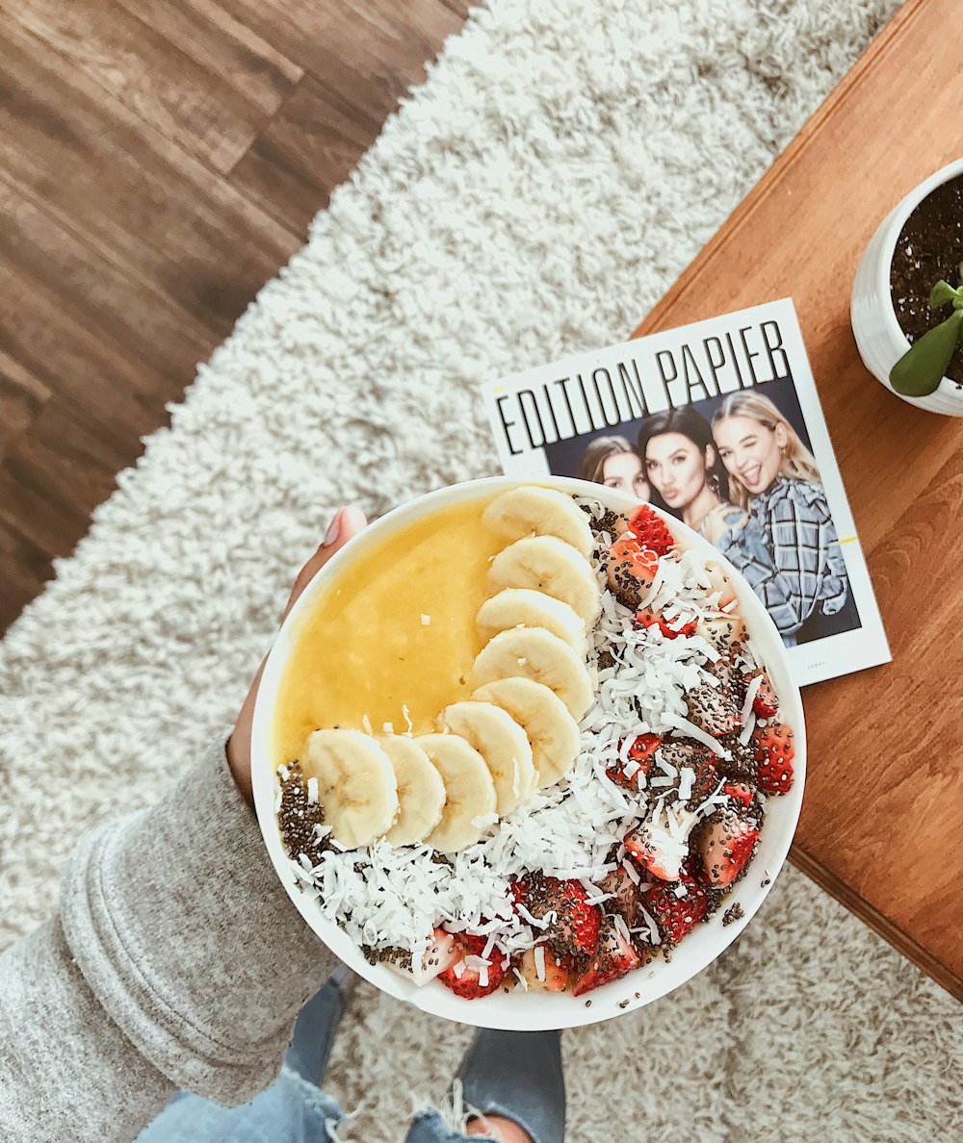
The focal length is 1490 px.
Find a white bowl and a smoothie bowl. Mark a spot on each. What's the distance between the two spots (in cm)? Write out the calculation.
White bowl: at (535, 1003), depth ≈ 45.7 cm
Smoothie bowl: at (526, 752), depth ≈ 45.2 cm
Offset in the image plane ≈ 7.7 cm
Depth offset = 45.7 − 45.2 = 0.5 cm
Distance = √(offset in the image plane² + depth offset²) = √(7.7² + 0.5²) = 7.7 cm
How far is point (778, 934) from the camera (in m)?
0.648
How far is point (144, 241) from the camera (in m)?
0.679
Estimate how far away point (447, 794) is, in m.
0.460
